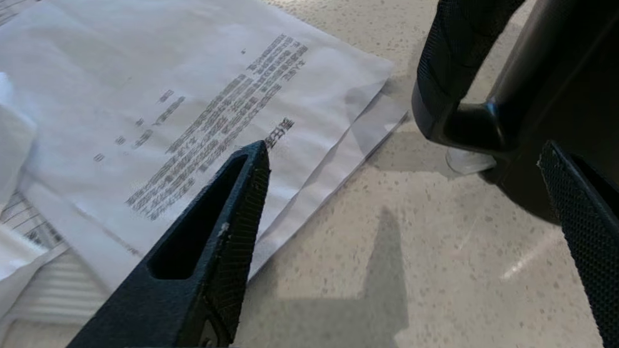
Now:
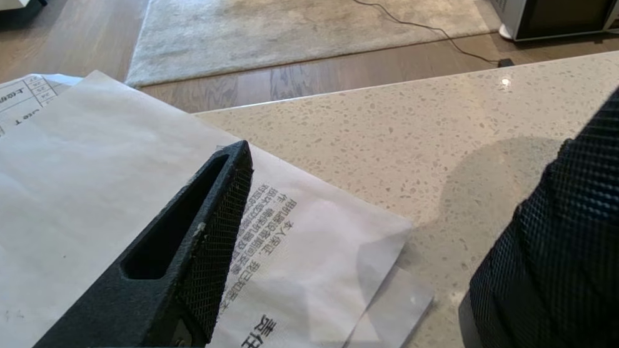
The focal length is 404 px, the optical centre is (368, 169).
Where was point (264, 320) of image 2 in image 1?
[285, 120]
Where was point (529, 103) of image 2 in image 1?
out of view
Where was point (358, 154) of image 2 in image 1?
[355, 18]
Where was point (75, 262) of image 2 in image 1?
[139, 82]
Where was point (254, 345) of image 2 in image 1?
[279, 134]
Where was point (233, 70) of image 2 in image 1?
out of view
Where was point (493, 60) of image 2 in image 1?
out of view
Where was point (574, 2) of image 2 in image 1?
out of view
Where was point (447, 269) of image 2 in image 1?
hidden
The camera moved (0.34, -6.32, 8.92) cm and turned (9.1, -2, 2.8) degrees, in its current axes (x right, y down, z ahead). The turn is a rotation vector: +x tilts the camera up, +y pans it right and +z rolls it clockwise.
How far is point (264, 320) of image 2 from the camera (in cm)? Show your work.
Match in image 1: (285, 120)
Lens distortion: small
Without the rotation = (285, 120) rotated by (-9.1, 2, -2.8) degrees = (299, 188)
Disparity in y = 188 - 320 = -132 px
Pixels from centre = 188 - 169 = 19 px
Depth = (focal length · move down - pixels from centre · move ahead) / disparity = (404 · (-6.32) - 19 · 8.92) / (-132) = (-2553.28 - 169.48) / (-132) = -2722.76 / (-132) = 20.6 cm
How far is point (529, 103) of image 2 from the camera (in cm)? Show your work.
Match in image 1: out of view, so can't triangulate
Depth by eye ≈ 29.5 cm
